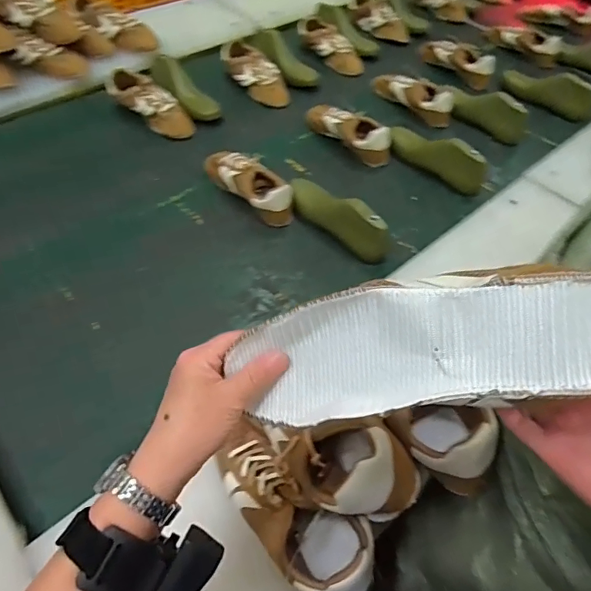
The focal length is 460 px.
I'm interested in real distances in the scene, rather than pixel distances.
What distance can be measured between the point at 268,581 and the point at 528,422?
1.088 feet

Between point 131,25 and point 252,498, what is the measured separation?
111.3 centimetres

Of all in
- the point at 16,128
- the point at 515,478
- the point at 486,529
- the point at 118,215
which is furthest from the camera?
the point at 16,128

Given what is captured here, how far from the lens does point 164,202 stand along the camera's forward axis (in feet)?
2.899

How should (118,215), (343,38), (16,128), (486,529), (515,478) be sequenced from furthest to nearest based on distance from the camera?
(343,38) → (16,128) → (118,215) → (486,529) → (515,478)

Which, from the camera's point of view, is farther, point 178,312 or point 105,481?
point 178,312

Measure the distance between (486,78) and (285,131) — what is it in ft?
1.795

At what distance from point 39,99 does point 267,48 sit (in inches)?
21.75

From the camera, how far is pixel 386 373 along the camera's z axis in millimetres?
296

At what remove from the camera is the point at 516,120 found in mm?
1023

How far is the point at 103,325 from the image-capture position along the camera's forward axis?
0.705 m

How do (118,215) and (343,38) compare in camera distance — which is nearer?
(118,215)

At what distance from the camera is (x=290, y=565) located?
1.447 ft

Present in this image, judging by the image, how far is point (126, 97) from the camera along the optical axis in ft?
3.309

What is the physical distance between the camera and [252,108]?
3.517ft

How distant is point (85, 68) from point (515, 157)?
1023 mm

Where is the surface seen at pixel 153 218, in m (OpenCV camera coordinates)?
(-0.261, -0.142, 0.847)

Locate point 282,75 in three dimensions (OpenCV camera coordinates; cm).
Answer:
(-3.2, -52.9, 110.8)

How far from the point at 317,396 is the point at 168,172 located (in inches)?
30.33

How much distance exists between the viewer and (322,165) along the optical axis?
972 millimetres

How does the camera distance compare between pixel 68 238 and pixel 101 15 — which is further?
pixel 101 15

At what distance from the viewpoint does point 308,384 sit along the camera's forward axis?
31.8 centimetres

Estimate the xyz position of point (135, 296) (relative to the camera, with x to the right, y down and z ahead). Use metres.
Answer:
(-0.256, 0.002, 0.736)
